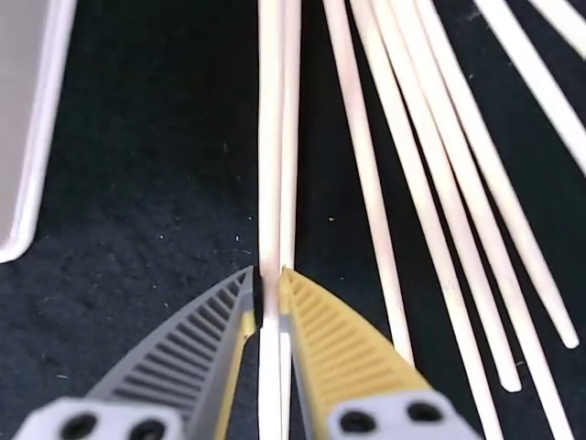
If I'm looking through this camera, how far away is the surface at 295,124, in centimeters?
About 13.6 cm.
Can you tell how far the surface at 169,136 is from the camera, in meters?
About 0.143 m from the camera.
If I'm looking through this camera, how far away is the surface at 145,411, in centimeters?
The depth is 7.3 cm.
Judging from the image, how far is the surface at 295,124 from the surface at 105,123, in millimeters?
Estimated: 67 mm.
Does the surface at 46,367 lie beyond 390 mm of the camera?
No
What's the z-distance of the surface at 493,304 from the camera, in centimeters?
Estimated at 14.2 cm.
